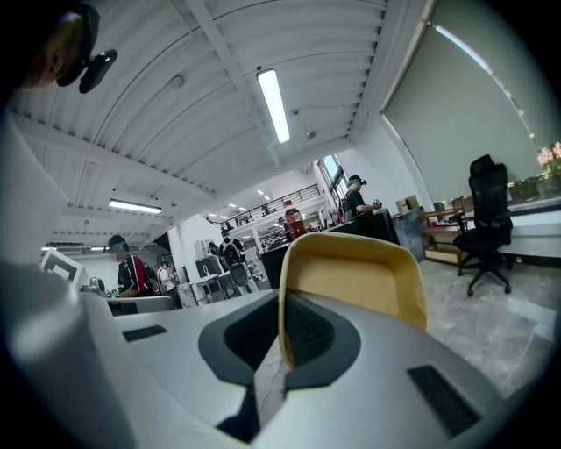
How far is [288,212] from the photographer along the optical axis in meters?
0.498

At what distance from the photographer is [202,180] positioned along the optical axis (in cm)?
252.0

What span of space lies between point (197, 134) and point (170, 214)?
2811mm

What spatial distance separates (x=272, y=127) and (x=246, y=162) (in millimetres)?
952

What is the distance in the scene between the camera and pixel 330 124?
7.166 feet

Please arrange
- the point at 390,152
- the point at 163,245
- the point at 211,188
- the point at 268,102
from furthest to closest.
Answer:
the point at 163,245 > the point at 211,188 > the point at 390,152 > the point at 268,102

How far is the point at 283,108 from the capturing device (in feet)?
4.218

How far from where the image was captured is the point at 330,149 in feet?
8.986

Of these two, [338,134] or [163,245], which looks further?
[163,245]

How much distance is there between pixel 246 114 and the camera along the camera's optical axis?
4.912 feet

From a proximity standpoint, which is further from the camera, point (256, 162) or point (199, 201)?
point (199, 201)

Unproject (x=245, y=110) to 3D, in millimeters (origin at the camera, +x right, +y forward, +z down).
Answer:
(-496, 1434, -1520)

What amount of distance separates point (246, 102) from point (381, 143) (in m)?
2.268

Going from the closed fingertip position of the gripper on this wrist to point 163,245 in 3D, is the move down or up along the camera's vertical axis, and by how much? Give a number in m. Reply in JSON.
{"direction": "down", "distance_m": 0.777}

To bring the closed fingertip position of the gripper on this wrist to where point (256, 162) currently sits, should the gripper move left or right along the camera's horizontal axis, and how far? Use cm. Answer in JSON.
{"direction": "left", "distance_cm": 56.5}

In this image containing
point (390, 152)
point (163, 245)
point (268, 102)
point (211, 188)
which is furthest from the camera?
point (163, 245)

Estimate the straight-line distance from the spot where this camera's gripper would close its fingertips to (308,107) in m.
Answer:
2.490

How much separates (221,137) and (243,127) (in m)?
0.368

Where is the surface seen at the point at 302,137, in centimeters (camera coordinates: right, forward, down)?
(40.3, 236.8, -173.5)

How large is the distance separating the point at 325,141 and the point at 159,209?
4.014m

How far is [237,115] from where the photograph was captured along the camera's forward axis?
145.3 cm

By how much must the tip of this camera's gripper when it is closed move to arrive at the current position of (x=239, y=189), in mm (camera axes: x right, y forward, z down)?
(-1051, 3020, -888)

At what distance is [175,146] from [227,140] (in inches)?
31.41

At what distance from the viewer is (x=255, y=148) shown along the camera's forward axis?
226.4 centimetres

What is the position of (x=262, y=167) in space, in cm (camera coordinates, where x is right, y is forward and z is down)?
(-47.6, 296.8, -133.9)

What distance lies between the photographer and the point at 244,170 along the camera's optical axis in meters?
2.826

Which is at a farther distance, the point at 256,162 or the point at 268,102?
the point at 256,162
